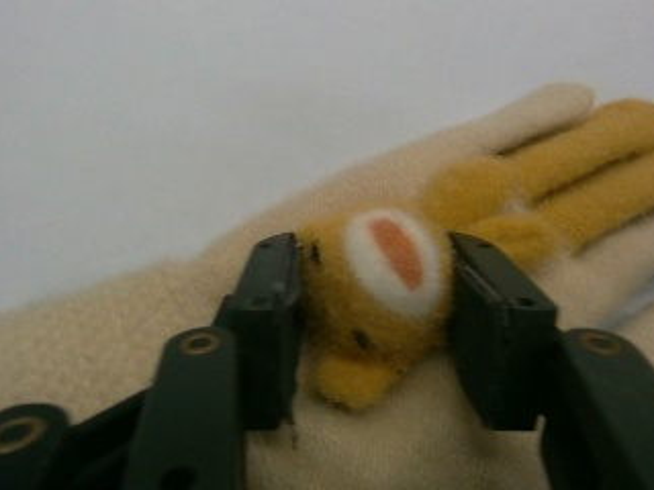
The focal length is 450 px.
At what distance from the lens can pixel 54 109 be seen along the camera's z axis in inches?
5.90

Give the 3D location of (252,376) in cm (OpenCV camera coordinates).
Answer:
(-1.2, 2.1, 7.1)

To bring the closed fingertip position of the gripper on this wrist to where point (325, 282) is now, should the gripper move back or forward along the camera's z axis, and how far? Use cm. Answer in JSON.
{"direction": "back", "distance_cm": 2.7}

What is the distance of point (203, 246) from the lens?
12.3cm

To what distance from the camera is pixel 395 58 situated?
0.547 ft

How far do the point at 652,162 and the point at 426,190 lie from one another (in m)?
0.065

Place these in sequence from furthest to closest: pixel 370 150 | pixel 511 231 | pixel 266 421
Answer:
pixel 370 150 → pixel 511 231 → pixel 266 421

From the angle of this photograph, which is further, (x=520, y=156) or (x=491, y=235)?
(x=520, y=156)

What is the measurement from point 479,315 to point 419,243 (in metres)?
0.018

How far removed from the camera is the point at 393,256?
8.4 centimetres

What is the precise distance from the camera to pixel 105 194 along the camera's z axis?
132 mm

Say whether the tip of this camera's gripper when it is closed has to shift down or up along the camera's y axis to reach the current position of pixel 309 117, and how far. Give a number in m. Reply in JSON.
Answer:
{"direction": "up", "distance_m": 0.050}

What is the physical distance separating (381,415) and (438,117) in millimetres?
108

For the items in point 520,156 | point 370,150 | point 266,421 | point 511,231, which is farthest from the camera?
point 370,150

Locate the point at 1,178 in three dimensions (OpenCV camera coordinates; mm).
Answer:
(-99, -20, 135)

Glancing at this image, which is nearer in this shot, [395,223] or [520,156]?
[395,223]

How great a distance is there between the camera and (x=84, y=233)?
4.93 inches

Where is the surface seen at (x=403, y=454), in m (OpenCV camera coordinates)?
(0.014, 0.038, 0.080)

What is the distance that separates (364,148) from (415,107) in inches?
1.07

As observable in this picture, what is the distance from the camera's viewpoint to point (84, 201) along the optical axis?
130 mm

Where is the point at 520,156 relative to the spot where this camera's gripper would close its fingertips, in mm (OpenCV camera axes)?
(42, -31, 7)

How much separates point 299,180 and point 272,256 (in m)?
0.055

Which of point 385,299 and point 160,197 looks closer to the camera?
point 385,299

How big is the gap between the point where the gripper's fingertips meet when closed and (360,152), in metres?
0.048

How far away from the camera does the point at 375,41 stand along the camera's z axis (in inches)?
6.72

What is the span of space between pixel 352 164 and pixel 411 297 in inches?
2.67

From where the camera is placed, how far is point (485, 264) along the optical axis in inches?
3.25
